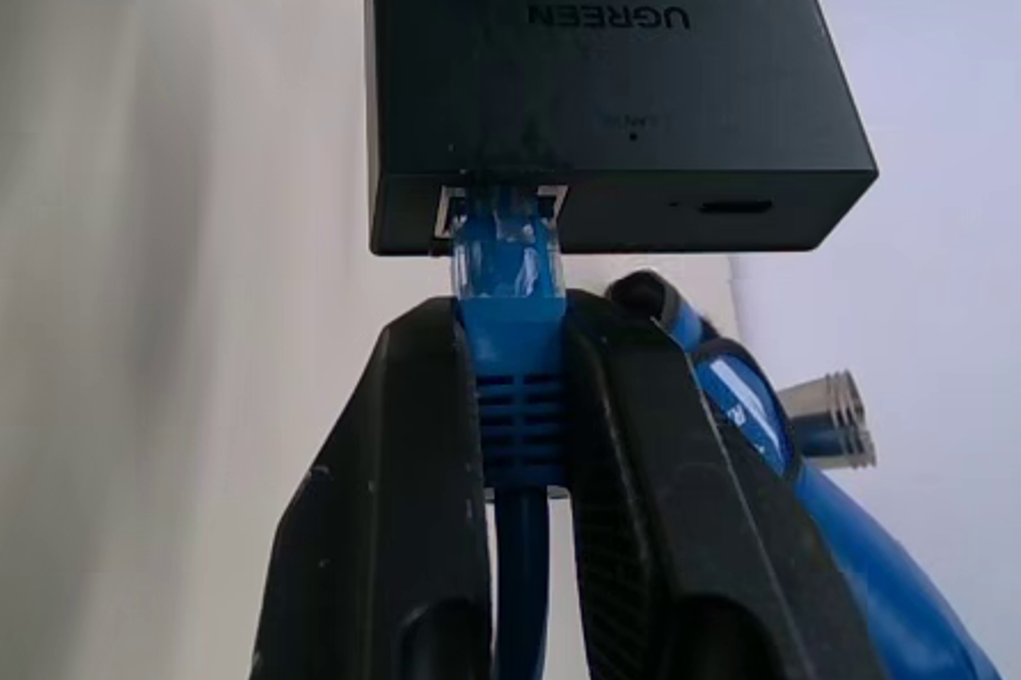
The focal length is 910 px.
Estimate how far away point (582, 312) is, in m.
0.09
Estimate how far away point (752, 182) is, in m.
0.11
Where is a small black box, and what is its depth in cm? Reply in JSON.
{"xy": [623, 53], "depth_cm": 11.4}
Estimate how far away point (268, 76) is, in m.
0.29
